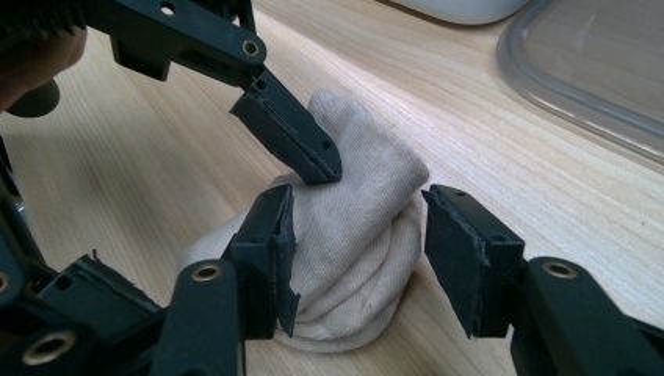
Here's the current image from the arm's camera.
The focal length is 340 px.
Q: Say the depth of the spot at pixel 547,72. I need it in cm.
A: 14.4cm.
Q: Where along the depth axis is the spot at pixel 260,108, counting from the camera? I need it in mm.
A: 105mm.
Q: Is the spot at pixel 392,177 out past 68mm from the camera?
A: Yep.
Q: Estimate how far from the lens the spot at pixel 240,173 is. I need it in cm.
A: 15.9cm.
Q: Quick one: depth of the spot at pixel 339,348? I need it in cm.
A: 10.9cm.
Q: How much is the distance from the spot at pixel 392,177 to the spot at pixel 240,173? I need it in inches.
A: 3.4in.
